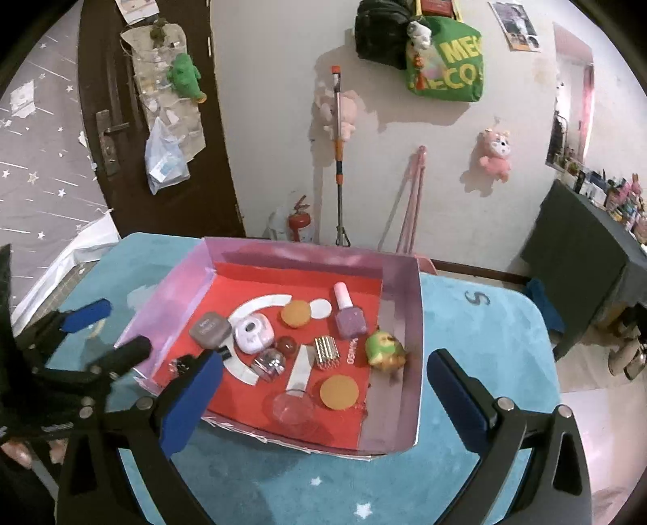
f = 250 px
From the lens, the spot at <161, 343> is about 27 cm away.
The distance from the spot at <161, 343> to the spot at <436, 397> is 34 cm.
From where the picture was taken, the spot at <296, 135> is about 110 cm away.
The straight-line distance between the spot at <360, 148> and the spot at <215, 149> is 78 cm.
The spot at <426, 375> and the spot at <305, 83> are 124 cm apart.
